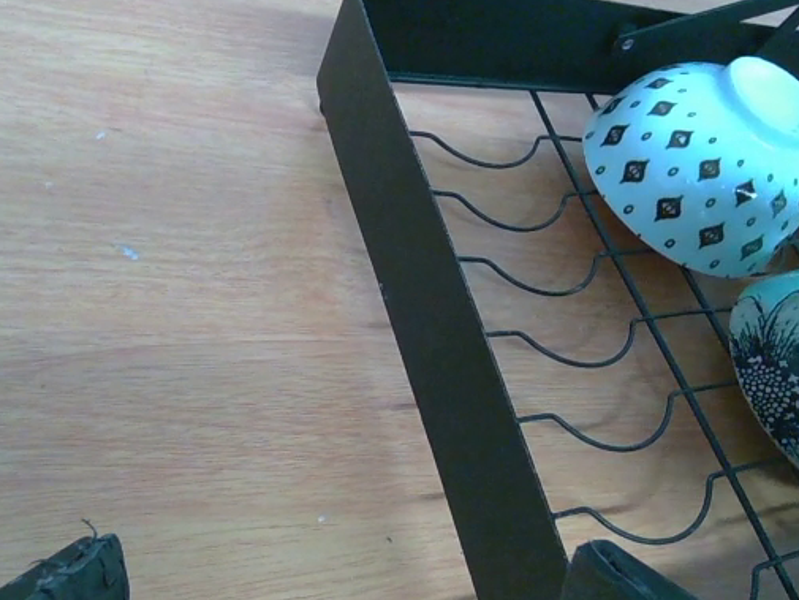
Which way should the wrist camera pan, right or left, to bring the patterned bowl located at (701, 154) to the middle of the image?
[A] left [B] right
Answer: [B]
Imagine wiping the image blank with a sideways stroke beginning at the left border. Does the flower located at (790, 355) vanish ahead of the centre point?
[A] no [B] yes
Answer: [A]
